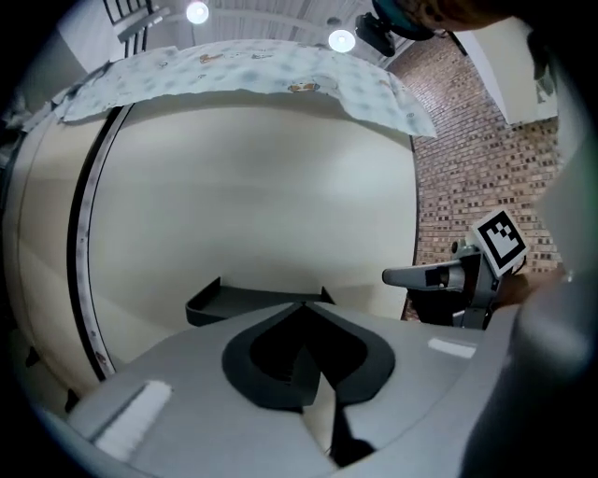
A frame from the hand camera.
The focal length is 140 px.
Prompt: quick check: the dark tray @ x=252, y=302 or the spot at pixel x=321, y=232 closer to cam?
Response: Closer: the dark tray @ x=252, y=302

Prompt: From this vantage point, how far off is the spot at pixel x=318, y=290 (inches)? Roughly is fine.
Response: Roughly 9 in.

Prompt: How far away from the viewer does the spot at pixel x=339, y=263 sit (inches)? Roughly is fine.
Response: It's 10 in away.

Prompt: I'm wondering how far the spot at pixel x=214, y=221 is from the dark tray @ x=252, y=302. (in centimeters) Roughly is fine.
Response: Estimated: 15 cm.

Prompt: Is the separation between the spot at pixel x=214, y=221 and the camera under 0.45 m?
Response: yes

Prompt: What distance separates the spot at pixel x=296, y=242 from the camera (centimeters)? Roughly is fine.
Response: Looks like 23 cm.

